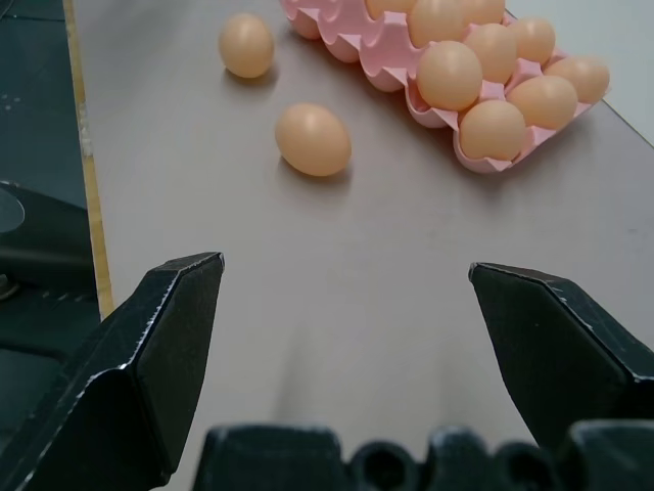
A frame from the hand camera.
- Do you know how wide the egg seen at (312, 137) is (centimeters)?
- About 4.7 centimetres, judging by the image.
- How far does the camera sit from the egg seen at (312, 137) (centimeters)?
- 22.6 centimetres, roughly.
